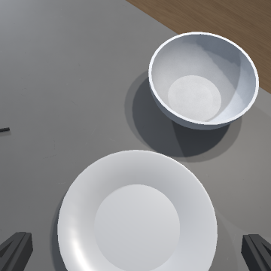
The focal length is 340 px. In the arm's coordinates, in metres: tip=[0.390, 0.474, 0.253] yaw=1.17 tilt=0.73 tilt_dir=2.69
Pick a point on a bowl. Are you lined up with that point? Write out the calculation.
Bowl: at (202, 80)
Spot straight below the gripper: (125, 268)
Offset right in the image ≈ 0.090 m
Offset up in the image ≈ 0.214 m
Image right, in the arm's axes = (cos(yaw), sin(yaw)) = (cos(1.17), sin(1.17)) = (0.390, 0.921)
Image up, in the arm's axes = (-sin(yaw), cos(yaw)) = (-0.921, 0.390)
Move = offset right · image right + offset up · image up = 0.090 · (0.390, 0.921) + 0.214 · (-0.921, 0.390) = (-0.162, 0.166) m
Goal = tip + move = (0.390, 0.474) + (-0.162, 0.166) = (0.228, 0.640) m
Distance to move = √((-0.162)² + 0.166²) = 0.232 m
Lined up (within 0.02 m)? 0.232 ≥ 0.02, so no
